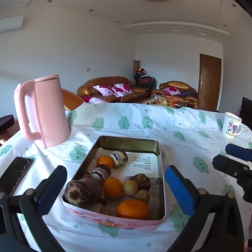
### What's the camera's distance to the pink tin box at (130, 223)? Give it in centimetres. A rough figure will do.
11 centimetres

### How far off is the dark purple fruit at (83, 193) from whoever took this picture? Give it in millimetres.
123 millimetres

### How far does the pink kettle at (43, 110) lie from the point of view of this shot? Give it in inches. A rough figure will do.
11 inches

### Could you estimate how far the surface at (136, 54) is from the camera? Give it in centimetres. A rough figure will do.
430 centimetres

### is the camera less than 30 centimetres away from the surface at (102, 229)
Yes

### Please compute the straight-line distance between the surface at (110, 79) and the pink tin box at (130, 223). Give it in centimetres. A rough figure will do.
335 centimetres

